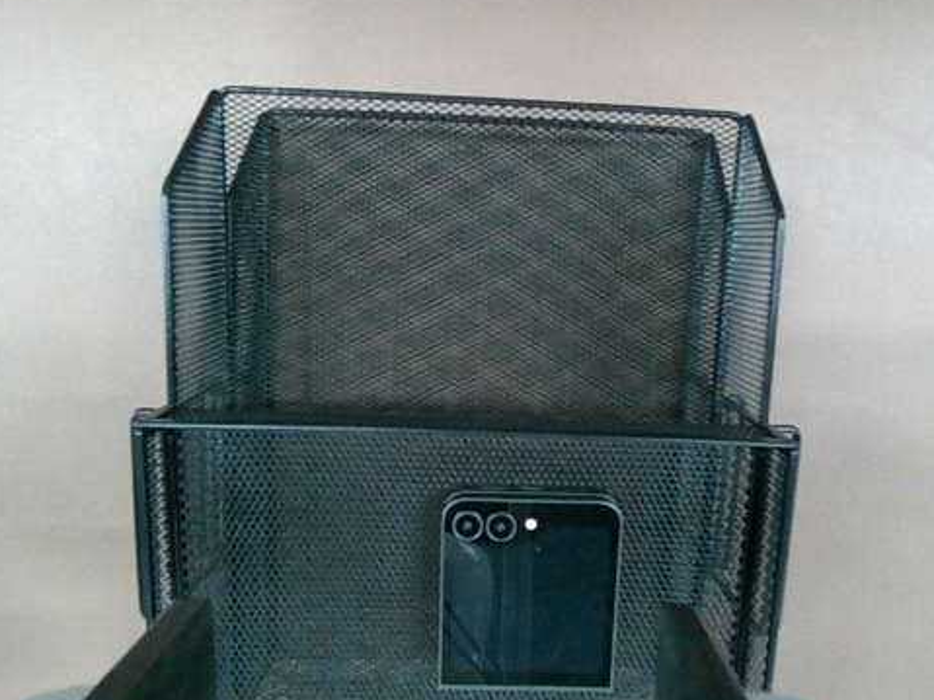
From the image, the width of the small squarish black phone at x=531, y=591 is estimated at 3 inches.
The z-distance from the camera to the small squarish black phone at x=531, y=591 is 12 inches.
